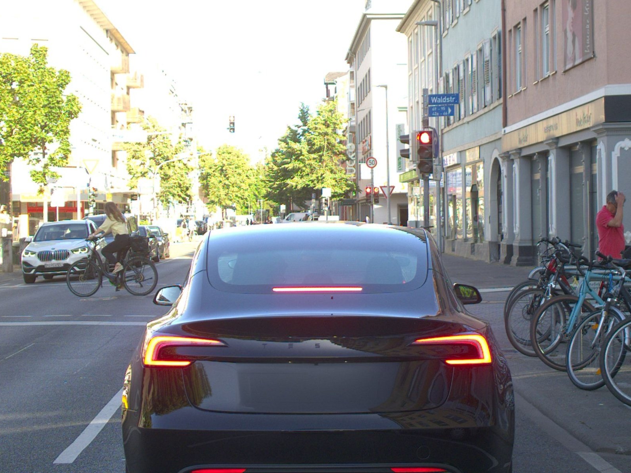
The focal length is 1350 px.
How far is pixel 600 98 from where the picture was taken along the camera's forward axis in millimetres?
28640

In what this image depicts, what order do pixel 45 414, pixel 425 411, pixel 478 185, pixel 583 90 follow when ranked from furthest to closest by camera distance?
pixel 478 185, pixel 583 90, pixel 45 414, pixel 425 411

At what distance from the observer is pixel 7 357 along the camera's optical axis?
14.7 m

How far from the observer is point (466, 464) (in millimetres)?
5703

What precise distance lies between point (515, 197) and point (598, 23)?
11079 millimetres

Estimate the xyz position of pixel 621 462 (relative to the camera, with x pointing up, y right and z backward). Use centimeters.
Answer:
(-139, 189, -833)

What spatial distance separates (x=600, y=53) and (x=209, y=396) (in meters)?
24.4

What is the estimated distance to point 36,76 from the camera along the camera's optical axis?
1751 inches

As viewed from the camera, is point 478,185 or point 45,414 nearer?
point 45,414

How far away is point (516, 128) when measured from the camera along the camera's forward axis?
3930 cm

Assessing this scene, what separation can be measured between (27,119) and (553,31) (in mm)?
18160

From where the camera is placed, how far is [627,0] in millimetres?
27155

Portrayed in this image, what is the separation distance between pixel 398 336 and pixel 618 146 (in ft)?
73.4

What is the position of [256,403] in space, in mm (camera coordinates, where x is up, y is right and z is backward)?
(-701, -249, -5728)

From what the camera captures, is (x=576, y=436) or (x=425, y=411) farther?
(x=576, y=436)

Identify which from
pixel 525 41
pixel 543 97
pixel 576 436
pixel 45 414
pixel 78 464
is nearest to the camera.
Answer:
pixel 78 464

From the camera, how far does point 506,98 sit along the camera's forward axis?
42.0 metres

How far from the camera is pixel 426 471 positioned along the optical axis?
5.74 m

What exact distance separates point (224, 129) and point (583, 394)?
54.3m

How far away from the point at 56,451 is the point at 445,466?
376 cm

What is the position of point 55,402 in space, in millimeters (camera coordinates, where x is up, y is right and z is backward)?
(-1344, -2117, -10988)

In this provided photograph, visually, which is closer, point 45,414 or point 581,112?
point 45,414

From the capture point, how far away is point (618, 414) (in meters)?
10.1
